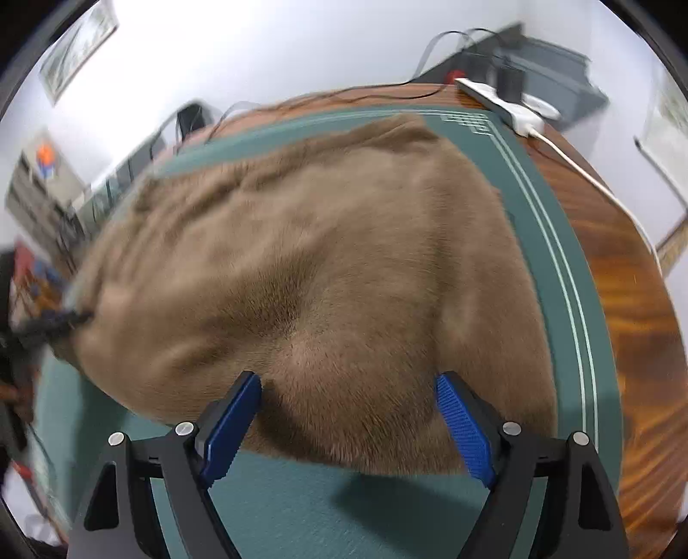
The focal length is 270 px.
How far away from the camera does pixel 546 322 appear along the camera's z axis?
0.473ft

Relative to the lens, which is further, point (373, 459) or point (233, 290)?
point (233, 290)

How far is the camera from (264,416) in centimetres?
11.9

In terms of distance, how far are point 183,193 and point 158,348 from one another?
0.200 m

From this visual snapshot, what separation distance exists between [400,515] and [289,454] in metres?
0.068

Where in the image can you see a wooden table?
[637,301]

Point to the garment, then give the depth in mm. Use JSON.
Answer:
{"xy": [323, 258], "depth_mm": 149}

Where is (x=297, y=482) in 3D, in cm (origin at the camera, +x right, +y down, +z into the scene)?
(-2.7, 10.0, 12.0)

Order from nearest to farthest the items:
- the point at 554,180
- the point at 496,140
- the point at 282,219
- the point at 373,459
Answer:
the point at 373,459 < the point at 282,219 < the point at 554,180 < the point at 496,140

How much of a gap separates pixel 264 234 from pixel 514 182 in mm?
247

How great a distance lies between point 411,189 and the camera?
0.170m

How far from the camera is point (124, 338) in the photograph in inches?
5.91

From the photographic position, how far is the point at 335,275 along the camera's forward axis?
14.3 centimetres

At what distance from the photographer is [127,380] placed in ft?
0.443

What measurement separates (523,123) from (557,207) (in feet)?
0.605

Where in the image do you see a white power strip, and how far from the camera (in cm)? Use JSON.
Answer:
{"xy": [503, 103], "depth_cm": 27.9}

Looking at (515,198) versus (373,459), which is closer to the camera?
(373,459)

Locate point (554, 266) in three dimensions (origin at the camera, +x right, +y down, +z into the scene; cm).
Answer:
(16.3, -2.8, 16.3)

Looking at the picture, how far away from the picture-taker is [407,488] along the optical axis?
0.111 meters

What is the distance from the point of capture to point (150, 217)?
0.246 metres
